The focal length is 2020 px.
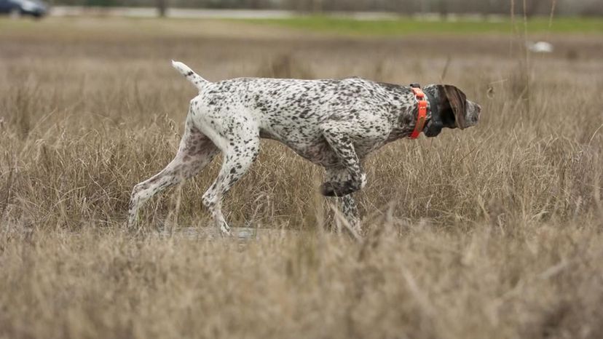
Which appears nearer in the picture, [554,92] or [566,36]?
[554,92]

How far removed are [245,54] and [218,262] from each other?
1549 inches

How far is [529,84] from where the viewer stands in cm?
1870

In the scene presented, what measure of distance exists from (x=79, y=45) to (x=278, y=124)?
43.9 metres

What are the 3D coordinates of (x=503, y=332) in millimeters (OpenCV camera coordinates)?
(770, 620, 7715)

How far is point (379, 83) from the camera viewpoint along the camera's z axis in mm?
12867

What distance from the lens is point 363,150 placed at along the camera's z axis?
1266 centimetres

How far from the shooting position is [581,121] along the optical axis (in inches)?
713

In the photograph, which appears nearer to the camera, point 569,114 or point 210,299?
point 210,299

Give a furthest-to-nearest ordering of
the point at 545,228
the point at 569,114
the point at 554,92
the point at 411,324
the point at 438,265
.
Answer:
the point at 554,92 → the point at 569,114 → the point at 545,228 → the point at 438,265 → the point at 411,324

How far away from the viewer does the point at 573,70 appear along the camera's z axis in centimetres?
3828

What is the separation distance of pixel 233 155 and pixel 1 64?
2386 cm

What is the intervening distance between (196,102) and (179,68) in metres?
0.51

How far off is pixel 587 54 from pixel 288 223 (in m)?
41.3

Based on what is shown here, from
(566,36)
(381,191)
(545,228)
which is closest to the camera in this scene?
(545,228)

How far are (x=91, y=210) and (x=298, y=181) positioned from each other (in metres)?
1.46

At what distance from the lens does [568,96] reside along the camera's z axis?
2162 cm

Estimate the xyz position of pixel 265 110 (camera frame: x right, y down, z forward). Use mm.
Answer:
(-220, -362, 12344)

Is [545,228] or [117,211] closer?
[545,228]

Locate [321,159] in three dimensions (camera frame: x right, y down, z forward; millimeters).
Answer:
(127, -62, 12805)

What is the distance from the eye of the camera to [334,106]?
12.3m

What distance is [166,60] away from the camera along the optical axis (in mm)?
44531

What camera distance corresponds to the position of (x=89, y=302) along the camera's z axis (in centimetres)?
866
